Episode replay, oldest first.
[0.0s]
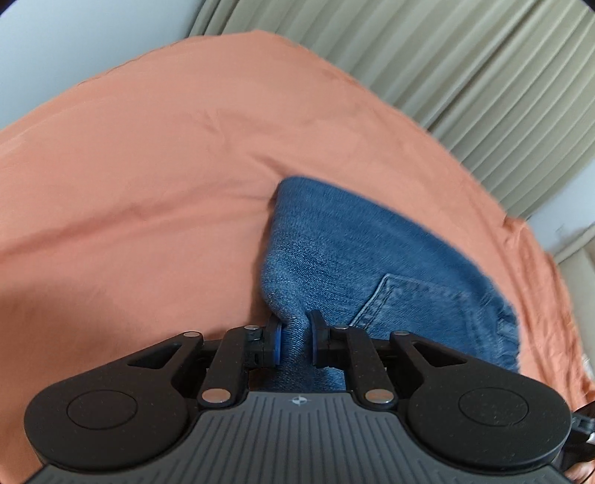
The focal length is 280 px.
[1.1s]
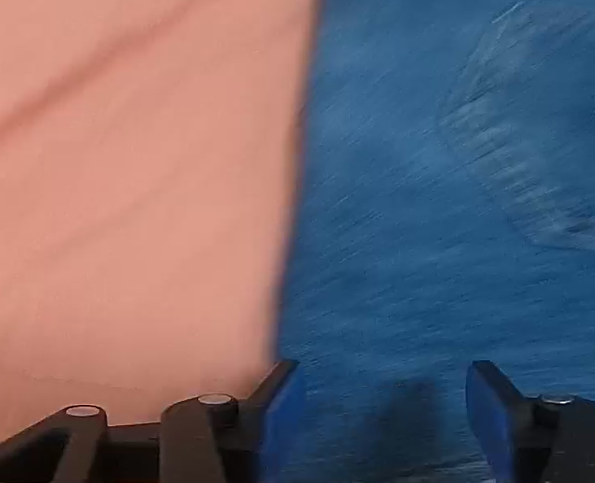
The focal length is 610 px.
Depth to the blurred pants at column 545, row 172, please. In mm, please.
200 millimeters
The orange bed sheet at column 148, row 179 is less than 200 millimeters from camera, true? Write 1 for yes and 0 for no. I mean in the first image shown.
1
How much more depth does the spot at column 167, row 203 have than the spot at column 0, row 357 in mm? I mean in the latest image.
29 millimeters
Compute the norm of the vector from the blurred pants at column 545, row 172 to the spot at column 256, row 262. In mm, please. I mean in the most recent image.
105 millimeters
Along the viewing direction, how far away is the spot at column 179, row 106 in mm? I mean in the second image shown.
234 millimeters
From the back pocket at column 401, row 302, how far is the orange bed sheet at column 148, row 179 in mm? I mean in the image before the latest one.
179 millimeters
